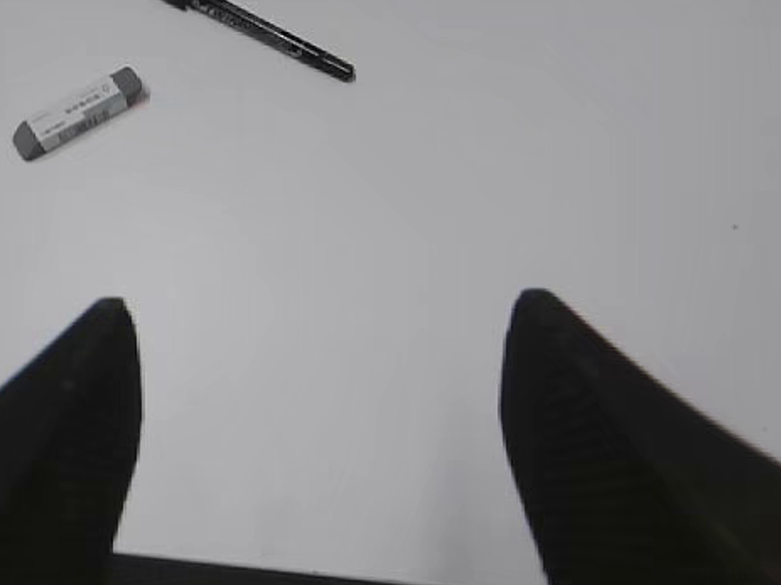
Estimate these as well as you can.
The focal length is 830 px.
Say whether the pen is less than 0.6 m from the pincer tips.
yep
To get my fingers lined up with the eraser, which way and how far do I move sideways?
left 0.109 m
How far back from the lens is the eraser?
0.387 m
